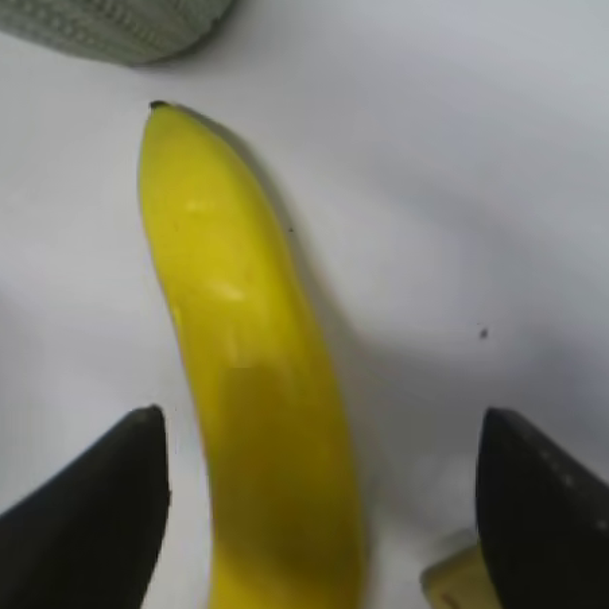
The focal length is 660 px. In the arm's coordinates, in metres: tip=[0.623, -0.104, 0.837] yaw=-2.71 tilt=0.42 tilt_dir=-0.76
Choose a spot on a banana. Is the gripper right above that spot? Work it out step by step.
Banana: at (287, 528)
Where the gripper would land: (341, 431)
Error right in the image ≈ -0.011 m
Error up in the image ≈ -0.021 m
Image right, in the arm's axes = (cos(yaw), sin(yaw)) = (cos(-2.71), sin(-2.71)) = (-0.908, -0.418)
Image up, in the arm's axes = (-sin(yaw), cos(yaw)) = (0.418, -0.908)
Move = error right × image right + error up × image up = -0.011 × (-0.908, -0.418) + (-0.021) × (0.418, -0.908) = (0.001, 0.024) m
New position = tip + move = (0.623, -0.104) + (0.001, 0.024) = (0.624, -0.080) m
Length of the move = √(0.001² + 0.024²) = 0.024 m
Lined up (within 0.02 m)? 0.024 ≥ 0.02, so no
